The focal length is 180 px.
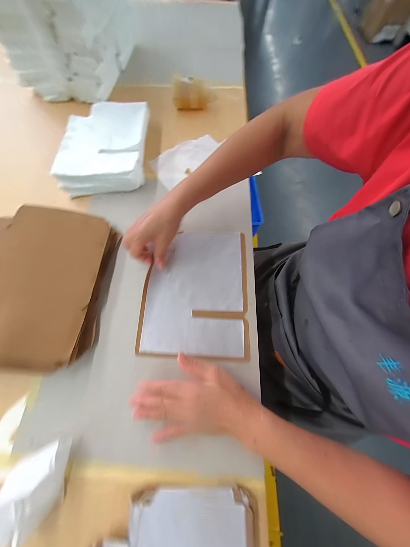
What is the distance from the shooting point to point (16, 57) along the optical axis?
456 millimetres

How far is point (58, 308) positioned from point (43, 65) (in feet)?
2.06

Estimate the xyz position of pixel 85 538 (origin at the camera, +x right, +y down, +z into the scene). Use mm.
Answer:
(-158, 349, 240)

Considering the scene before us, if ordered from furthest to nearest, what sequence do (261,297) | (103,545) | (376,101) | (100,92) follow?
(100,92) → (261,297) → (103,545) → (376,101)

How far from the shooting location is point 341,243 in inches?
9.00

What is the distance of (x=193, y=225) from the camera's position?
385 millimetres

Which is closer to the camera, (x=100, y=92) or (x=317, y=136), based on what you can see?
(x=317, y=136)

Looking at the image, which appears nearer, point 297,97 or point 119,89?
point 297,97

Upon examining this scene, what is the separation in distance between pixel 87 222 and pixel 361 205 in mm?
450

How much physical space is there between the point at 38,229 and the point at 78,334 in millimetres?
193

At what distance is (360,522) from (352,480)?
3.7 centimetres

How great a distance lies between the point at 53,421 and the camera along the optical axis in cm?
27.6

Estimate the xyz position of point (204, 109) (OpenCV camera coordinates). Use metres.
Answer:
(-0.002, -0.465, 0.518)

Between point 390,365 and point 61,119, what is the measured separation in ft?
2.90

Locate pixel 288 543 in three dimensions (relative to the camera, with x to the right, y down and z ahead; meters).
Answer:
(0.615, 1.990, 1.343)

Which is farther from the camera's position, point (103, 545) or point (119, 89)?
point (119, 89)

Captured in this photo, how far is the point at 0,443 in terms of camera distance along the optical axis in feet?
0.88

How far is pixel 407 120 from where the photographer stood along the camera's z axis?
0.18 m

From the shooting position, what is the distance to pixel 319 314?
0.25 metres

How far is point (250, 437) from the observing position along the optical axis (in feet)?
0.76

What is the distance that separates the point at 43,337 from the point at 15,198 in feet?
1.80

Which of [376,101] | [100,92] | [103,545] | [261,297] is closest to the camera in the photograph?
[376,101]

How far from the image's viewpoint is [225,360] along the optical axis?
303 millimetres
